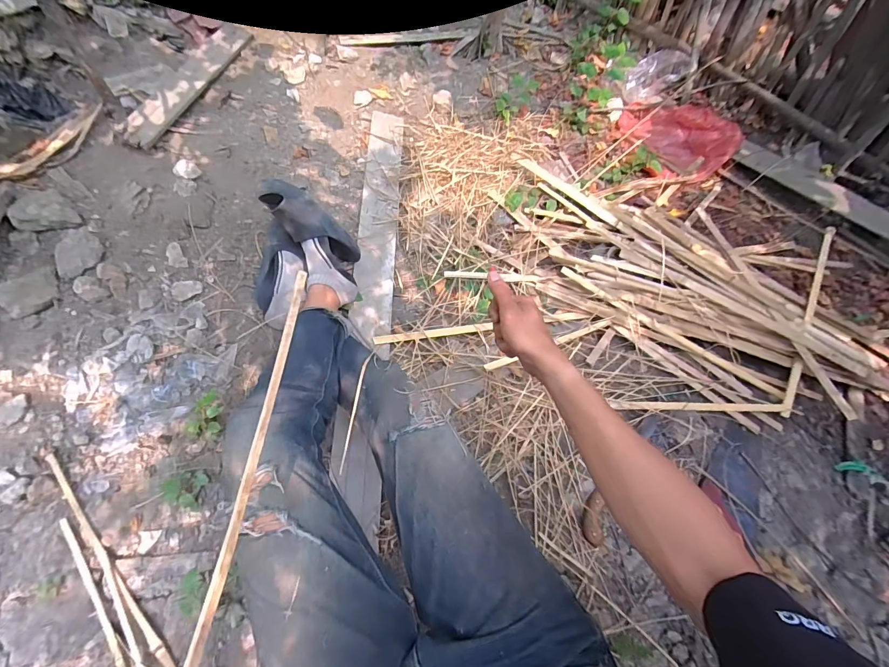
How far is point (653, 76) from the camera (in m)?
1.375
